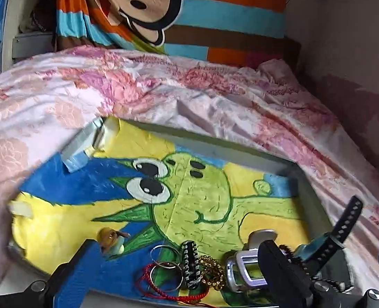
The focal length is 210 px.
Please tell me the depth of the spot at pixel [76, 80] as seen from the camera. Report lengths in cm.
41.3cm

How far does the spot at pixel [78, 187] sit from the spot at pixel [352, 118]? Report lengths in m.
1.274m

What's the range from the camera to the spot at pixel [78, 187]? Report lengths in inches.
9.0in

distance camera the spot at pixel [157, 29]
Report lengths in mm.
1195mm

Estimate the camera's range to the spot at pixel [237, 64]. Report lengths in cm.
135.4cm

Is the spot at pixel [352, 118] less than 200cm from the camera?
Yep

